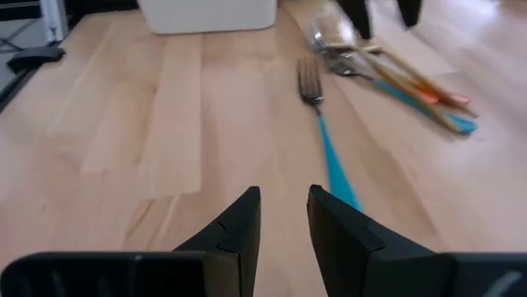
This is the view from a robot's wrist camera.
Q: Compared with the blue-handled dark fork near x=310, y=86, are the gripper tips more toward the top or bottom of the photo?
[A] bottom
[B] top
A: [A] bottom
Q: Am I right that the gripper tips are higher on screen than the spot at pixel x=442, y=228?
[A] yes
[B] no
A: [A] yes
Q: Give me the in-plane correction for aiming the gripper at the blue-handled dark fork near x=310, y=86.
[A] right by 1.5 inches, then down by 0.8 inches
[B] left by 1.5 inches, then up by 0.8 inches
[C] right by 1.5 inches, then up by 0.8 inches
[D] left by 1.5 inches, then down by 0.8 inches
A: [C] right by 1.5 inches, then up by 0.8 inches
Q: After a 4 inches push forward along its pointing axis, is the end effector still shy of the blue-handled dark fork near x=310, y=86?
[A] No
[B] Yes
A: [B] Yes
